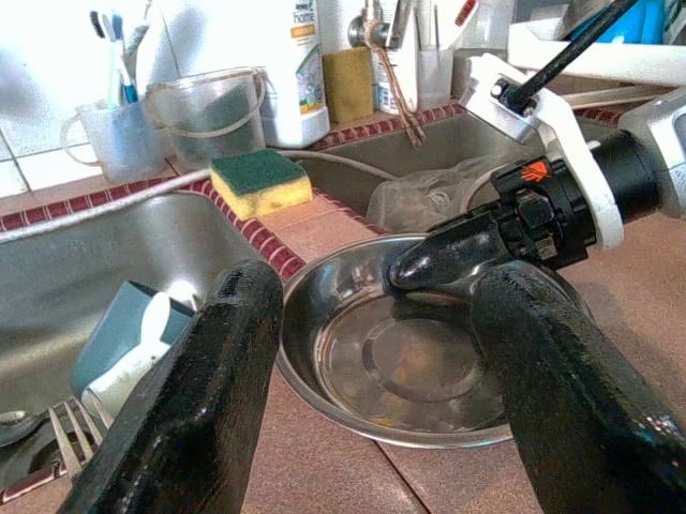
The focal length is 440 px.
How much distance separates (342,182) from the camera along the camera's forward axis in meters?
0.560

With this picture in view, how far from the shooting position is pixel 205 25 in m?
0.508

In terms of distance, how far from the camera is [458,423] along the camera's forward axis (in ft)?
0.604

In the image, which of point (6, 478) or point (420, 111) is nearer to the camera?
point (6, 478)

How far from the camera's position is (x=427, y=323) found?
0.239 metres

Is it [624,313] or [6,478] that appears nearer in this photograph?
[624,313]

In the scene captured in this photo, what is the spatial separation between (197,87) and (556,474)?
1.479ft

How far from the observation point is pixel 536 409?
0.076 metres

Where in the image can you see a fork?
(73,453)

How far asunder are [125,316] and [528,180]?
29.7cm

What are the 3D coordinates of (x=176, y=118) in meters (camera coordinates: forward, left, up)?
(0.436, 0.172, 0.138)

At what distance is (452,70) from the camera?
660mm

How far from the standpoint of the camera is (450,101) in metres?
0.667

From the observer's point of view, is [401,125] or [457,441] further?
[401,125]

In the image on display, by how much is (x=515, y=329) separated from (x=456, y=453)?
109 mm

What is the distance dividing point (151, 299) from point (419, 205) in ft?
1.137

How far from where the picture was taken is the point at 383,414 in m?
0.191

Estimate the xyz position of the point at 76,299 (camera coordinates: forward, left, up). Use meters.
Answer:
(0.468, 0.294, -0.049)
